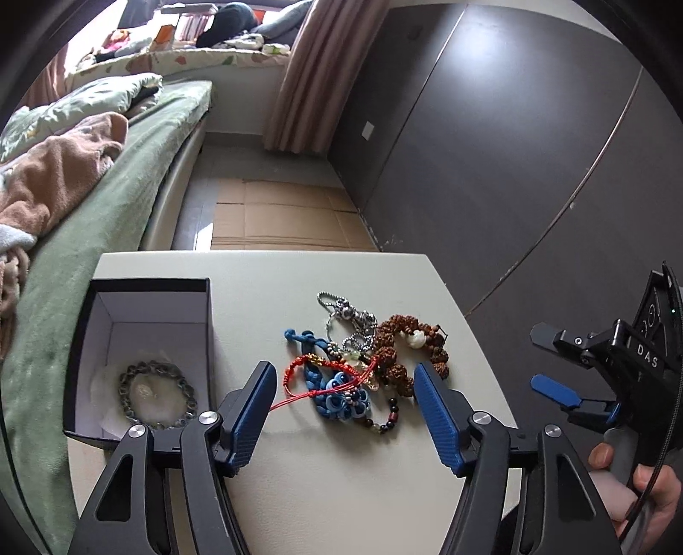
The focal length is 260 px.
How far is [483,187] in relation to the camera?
0.62m

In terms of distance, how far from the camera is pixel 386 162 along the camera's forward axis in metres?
1.02

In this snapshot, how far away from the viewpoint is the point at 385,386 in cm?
22.1

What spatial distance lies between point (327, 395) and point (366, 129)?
4.375 ft

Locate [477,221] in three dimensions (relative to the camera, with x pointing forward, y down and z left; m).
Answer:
(0.655, -0.214, -0.378)

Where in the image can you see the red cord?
(318,376)

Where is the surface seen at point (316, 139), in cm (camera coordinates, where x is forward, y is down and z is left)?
(140.6, -96.7, 16.4)

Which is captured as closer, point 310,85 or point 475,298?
point 475,298

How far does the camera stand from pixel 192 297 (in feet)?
0.57

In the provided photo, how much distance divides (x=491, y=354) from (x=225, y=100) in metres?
1.75

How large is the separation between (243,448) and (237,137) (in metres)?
1.73

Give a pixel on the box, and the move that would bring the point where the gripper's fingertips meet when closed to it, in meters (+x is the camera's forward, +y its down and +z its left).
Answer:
(152,285), offset (0.023, -0.043, 0.138)

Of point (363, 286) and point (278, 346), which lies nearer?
point (278, 346)

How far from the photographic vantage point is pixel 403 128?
0.90m

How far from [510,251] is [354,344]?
0.55 meters

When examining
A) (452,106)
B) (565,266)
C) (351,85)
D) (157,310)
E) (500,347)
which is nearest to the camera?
(157,310)

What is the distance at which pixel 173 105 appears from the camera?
549mm

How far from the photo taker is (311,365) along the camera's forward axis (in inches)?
8.47

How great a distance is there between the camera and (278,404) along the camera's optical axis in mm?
186
